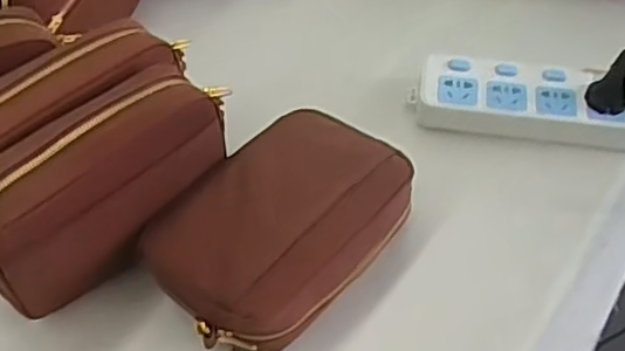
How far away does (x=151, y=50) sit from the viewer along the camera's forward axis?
1.736 feet

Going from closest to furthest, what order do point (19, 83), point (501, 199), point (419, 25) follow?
1. point (19, 83)
2. point (501, 199)
3. point (419, 25)

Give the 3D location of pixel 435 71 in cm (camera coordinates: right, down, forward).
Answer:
(10.6, -8.8, 63.4)

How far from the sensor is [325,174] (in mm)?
520

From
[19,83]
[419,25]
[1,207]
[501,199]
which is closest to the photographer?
[1,207]

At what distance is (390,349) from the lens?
1.641 feet

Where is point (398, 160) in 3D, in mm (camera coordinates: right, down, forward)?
(63, -10, 534)

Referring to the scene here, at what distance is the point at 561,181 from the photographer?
1.924 feet

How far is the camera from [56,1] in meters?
0.598

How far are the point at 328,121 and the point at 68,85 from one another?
196mm

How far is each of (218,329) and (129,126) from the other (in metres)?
0.147

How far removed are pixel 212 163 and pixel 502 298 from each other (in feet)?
0.772

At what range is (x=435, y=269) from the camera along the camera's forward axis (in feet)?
1.794

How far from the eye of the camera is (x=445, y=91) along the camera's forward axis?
621 millimetres

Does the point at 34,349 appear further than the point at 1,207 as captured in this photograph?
Yes

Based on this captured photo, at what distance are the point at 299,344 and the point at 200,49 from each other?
0.312m

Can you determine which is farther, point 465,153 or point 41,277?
point 465,153

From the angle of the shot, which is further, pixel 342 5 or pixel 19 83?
pixel 342 5

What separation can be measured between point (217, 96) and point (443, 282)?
0.220 meters

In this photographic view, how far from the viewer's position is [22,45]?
52.4cm

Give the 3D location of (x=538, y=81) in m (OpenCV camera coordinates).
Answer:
(0.191, -0.079, 0.626)

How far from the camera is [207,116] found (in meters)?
0.505

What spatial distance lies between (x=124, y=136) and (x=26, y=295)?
127 mm
